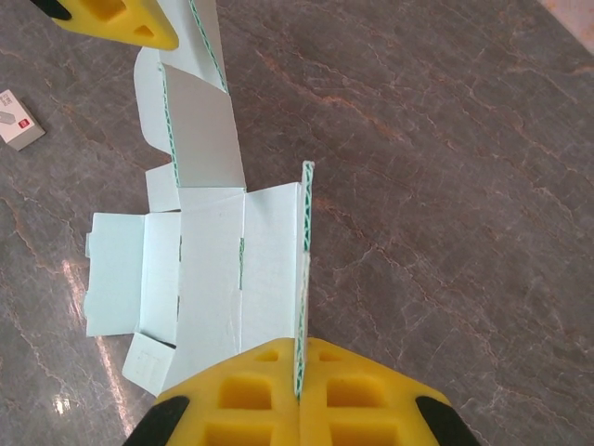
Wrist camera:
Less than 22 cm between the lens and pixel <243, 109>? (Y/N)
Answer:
N
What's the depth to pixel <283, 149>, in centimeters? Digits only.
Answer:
34.8
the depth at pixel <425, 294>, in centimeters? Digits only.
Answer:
30.4
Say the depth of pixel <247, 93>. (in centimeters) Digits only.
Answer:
36.8
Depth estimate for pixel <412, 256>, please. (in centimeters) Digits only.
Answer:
31.4
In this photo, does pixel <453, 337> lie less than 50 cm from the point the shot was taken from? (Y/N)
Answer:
Y
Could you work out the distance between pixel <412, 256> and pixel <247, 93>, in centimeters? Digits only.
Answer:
22.7
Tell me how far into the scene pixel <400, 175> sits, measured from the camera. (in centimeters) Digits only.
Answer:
33.9
